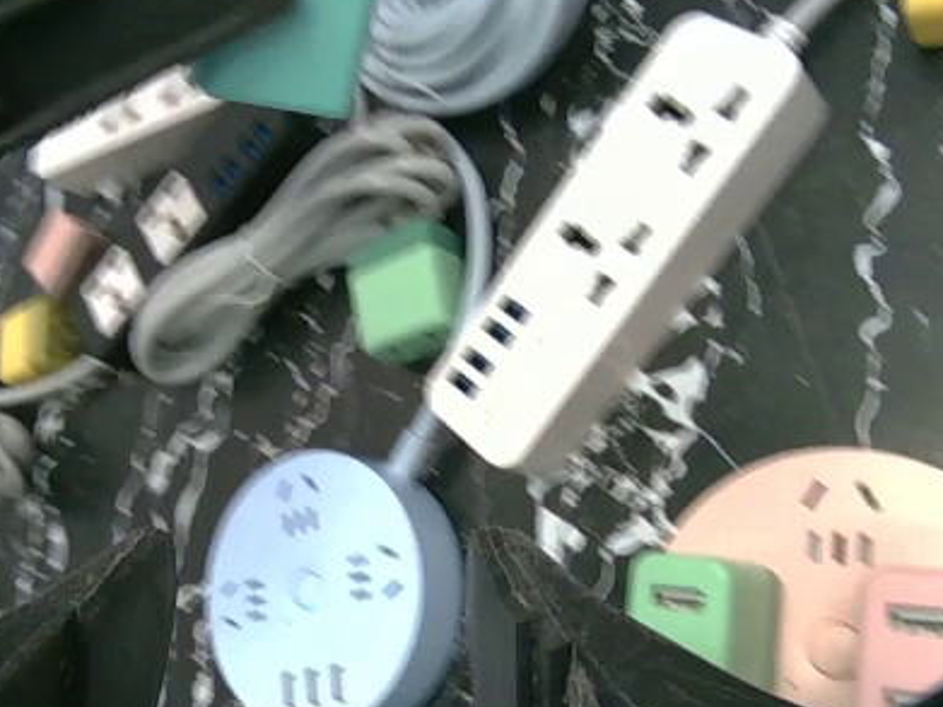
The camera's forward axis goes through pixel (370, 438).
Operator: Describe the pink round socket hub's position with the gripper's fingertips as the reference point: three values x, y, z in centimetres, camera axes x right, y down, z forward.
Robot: (13.0, 0.4, 10.7)
